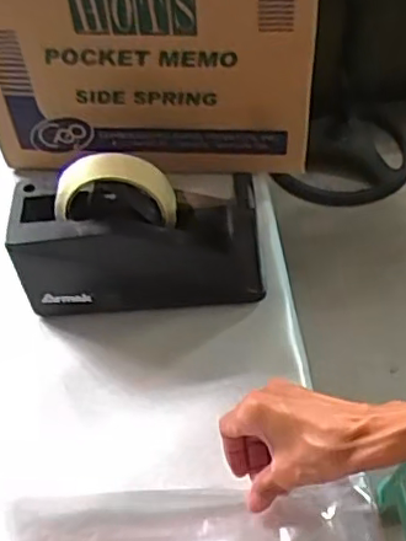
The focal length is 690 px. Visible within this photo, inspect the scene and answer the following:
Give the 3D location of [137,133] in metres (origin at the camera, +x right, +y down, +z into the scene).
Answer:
(-0.064, -0.131, 0.703)

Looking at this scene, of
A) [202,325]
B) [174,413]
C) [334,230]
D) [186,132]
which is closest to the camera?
[174,413]

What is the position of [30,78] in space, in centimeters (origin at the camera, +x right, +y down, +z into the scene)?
(-15.8, -17.3, 67.3)

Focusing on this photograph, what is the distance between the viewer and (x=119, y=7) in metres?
0.610

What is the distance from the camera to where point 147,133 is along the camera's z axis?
70.1 centimetres

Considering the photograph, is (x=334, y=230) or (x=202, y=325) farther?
(x=334, y=230)

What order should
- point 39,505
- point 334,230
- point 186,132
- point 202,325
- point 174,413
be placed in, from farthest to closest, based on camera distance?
1. point 334,230
2. point 186,132
3. point 202,325
4. point 174,413
5. point 39,505

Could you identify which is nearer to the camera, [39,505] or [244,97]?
[39,505]

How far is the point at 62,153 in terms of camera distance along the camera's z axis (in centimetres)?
72.8

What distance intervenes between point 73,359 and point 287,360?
18.1 centimetres

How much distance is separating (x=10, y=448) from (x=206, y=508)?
0.545 ft

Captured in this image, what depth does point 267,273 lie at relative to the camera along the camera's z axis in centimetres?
63.2

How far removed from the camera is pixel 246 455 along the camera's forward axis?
479 millimetres

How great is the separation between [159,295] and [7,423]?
0.165m

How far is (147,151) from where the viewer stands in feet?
2.352

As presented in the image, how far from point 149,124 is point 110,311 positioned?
0.194 meters

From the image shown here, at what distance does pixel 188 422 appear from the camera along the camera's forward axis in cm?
53.2

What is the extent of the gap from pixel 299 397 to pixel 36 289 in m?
0.265

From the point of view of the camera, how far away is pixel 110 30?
623 mm

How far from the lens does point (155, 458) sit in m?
0.513

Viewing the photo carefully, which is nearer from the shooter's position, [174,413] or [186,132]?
[174,413]

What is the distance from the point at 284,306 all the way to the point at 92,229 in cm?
17.8

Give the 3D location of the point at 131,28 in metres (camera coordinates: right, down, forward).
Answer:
(-0.060, -0.201, 0.623)
